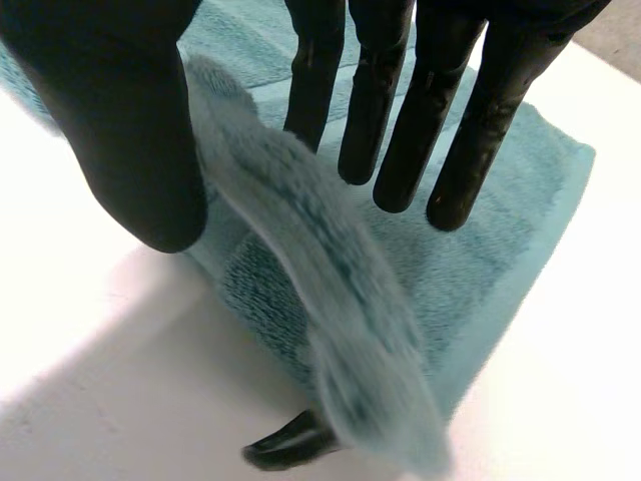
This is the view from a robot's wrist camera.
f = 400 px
Query: how far is the spot at column 578, row 89 from the spot at column 579, row 63 in real life
Round it.
Result: Around 10 cm, point to point.
Query: Work out how far the spot at column 566, row 50 is from the spot at column 576, row 82. Round it.
Result: Best guess: 10 cm.
Query: Guess how far the spot at column 569, row 59 is from the lens. Round it.
Result: Approximately 56 cm.
Query: whether the spot at column 566, row 50 is farther from the viewer than the spot at column 578, row 89
(Y/N)
Result: Y
Query: I need to know if the spot at column 576, row 82 is closer than 120 cm to the camera. (Y/N)
Result: Y
Query: Depth estimate for the spot at column 579, row 63, please. Round it.
Result: Depth: 56 cm.
